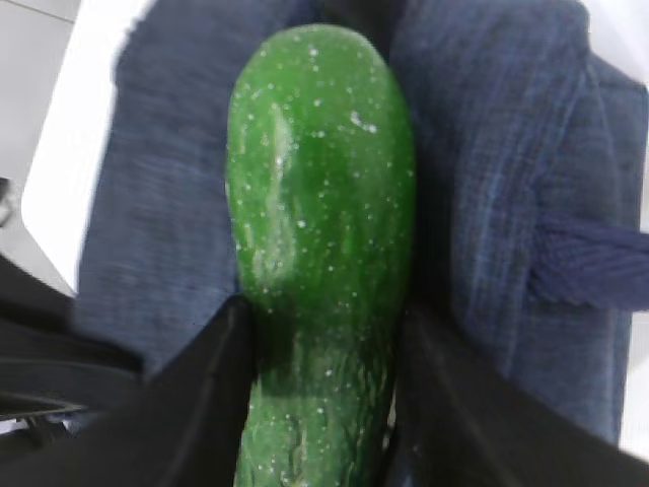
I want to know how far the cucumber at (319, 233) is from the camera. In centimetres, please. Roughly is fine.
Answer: 10
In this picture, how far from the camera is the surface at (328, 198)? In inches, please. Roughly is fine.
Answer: 4
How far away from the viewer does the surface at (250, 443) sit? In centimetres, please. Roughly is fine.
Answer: 11
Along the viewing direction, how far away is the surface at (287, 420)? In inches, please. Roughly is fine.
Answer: 4
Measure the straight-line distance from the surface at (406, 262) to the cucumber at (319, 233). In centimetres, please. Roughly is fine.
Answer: 2
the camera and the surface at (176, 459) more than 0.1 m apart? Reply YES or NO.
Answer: NO
